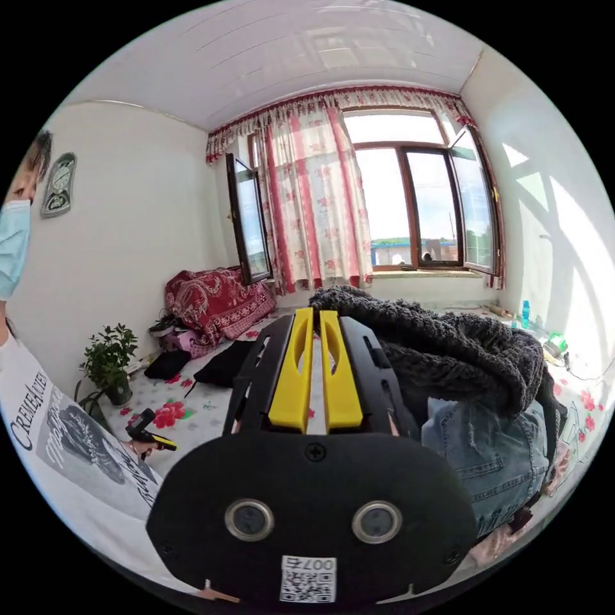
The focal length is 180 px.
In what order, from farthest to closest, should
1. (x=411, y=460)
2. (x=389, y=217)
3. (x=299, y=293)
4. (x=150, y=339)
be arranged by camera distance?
(x=299, y=293) > (x=389, y=217) > (x=150, y=339) > (x=411, y=460)

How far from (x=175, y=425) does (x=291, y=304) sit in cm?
163.5

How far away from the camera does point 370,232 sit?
1666 millimetres

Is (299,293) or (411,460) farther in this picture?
(299,293)

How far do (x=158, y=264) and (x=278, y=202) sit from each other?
1.324 m

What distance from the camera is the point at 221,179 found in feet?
5.855

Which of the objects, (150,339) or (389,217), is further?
(389,217)

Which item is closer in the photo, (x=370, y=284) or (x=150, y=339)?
(x=150, y=339)

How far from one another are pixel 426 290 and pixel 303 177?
1.681m

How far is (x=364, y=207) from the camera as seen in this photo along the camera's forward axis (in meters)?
1.479

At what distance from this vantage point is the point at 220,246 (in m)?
2.000

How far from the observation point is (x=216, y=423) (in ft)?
2.110

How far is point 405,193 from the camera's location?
1.375 m

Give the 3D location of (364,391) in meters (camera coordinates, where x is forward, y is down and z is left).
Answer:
(0.067, 0.030, -0.022)

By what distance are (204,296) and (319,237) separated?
3.914ft

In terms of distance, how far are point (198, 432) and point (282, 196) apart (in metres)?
2.034

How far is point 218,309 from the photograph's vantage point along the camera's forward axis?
142.4 centimetres

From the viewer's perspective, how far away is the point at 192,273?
1.509m

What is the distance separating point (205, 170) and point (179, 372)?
2.279 m

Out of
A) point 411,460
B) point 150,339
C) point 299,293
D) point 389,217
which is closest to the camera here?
point 411,460

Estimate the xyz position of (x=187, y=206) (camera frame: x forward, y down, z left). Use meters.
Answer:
(1.479, -1.169, 1.318)

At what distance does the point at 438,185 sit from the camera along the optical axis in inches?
49.29

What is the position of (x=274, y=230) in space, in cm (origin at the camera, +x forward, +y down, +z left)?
(176.6, -88.6, 37.3)
